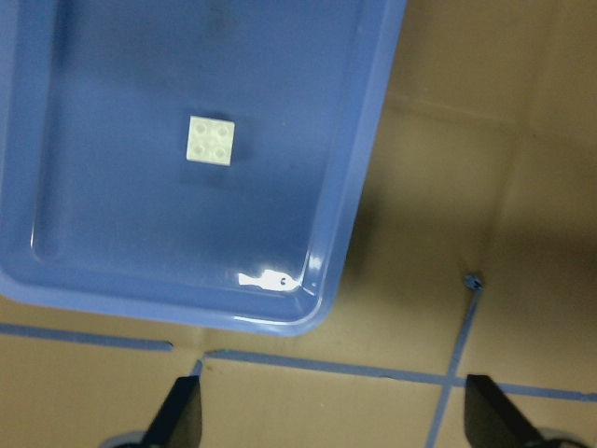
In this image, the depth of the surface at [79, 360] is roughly 14.6 in.
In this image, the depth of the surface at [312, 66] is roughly 13.7 in.
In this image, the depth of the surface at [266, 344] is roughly 15.5 in.
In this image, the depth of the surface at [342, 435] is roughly 16.7 in.
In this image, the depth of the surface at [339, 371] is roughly 16.1 in.
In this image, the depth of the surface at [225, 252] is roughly 14.5 in.
